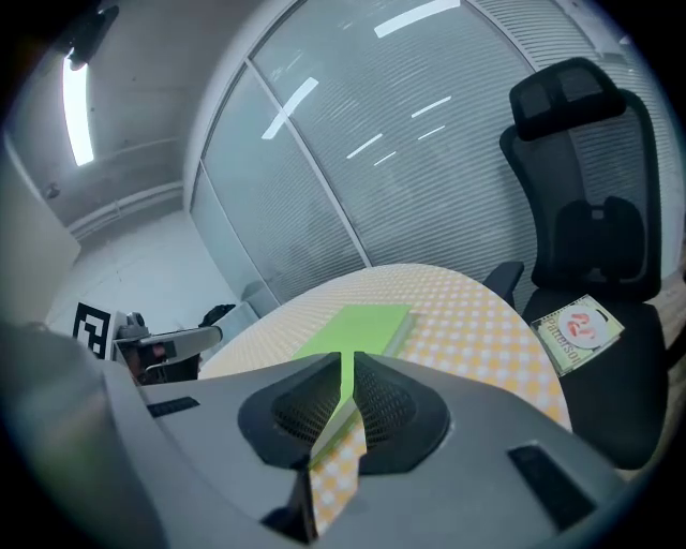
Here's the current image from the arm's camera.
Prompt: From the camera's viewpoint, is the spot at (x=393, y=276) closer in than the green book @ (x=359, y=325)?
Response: No.

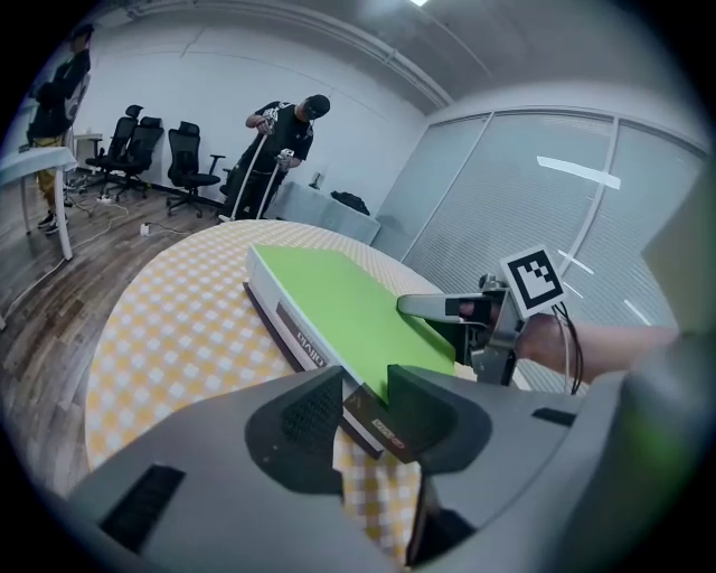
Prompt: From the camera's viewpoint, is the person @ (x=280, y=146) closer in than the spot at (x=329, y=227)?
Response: Yes.

